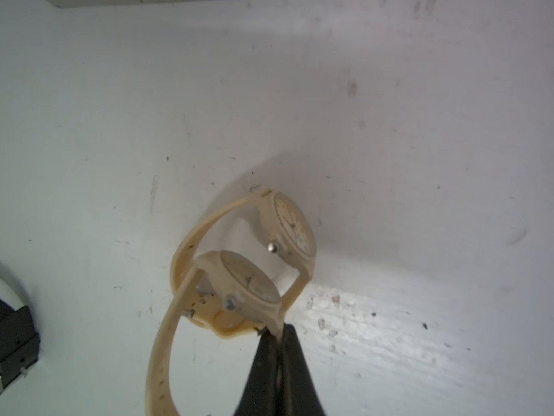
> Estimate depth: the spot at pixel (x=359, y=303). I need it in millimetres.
115 millimetres.
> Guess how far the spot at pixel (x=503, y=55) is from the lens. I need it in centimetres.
8.7 centimetres.
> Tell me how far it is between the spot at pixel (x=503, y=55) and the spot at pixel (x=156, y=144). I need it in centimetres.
15.3 centimetres.
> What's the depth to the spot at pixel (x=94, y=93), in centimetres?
12.0 centimetres.
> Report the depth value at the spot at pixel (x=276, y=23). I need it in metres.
0.100 metres.
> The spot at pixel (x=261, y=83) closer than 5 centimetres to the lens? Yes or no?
No.
